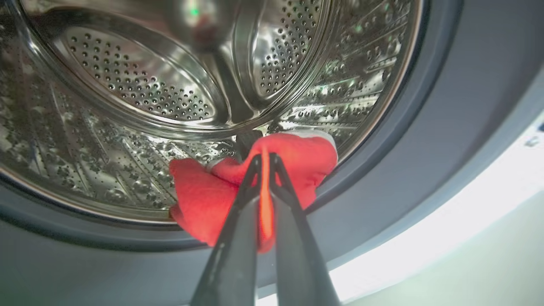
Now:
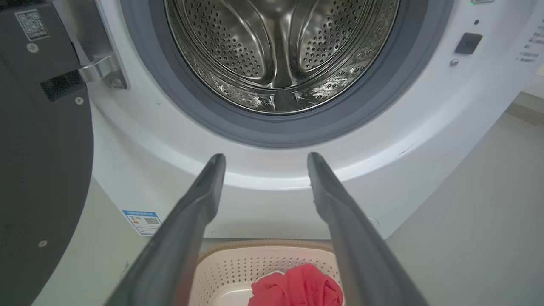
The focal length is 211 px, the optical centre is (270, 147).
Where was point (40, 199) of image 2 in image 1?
out of view
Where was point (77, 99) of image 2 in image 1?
out of view
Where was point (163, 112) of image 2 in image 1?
out of view
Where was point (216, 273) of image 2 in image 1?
out of view
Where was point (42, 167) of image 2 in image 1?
out of view
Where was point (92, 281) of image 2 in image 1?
out of view
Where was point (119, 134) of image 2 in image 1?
out of view
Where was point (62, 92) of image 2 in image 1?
out of view
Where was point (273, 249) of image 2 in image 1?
out of view
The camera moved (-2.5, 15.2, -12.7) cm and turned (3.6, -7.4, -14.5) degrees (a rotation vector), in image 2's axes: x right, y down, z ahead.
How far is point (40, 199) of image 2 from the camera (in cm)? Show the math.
Same point in image 1: out of view, so can't triangulate
Estimated depth ≈ 19.1 cm
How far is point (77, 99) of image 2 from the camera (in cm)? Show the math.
Same point in image 1: out of view, so can't triangulate
Estimated depth ≈ 20.5 cm
